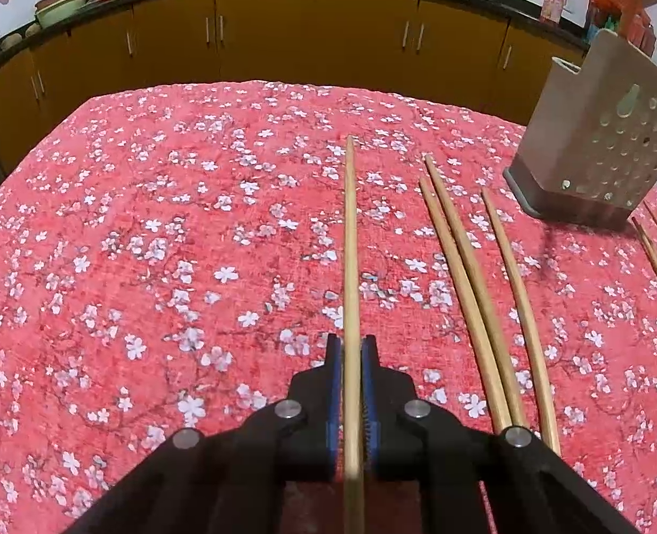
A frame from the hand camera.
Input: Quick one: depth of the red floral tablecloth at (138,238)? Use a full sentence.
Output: The camera is separated from the red floral tablecloth at (138,238) by 15.9 centimeters.
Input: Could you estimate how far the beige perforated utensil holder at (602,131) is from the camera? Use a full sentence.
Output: Along the camera's viewing axis, the beige perforated utensil holder at (602,131) is 13.7 centimeters out.
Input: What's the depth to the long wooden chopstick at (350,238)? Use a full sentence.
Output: From where the picture was taken, the long wooden chopstick at (350,238) is about 16.2 centimeters away.
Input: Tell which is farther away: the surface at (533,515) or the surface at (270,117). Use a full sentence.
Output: In terms of distance to the camera, between the surface at (533,515) and the surface at (270,117) the larger belongs to the surface at (270,117).
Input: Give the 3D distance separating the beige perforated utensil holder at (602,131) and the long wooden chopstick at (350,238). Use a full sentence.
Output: In the real scene, the beige perforated utensil holder at (602,131) and the long wooden chopstick at (350,238) are separated by 17.4 centimeters, point to point.
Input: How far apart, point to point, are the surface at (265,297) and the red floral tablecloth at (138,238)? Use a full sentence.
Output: The actual distance between the surface at (265,297) and the red floral tablecloth at (138,238) is close to 8.4 centimeters.
